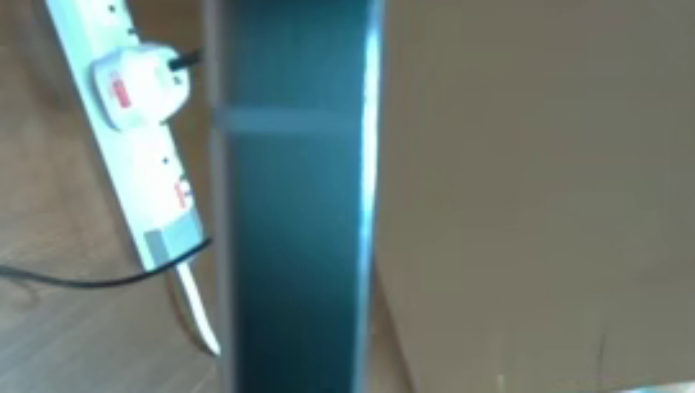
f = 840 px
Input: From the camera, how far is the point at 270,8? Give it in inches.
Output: 1.8 in
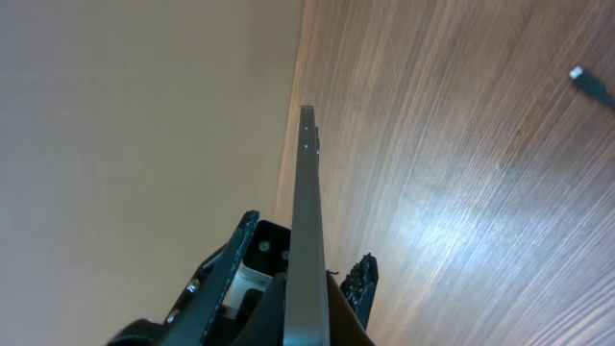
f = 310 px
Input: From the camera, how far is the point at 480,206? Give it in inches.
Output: 15.1 in
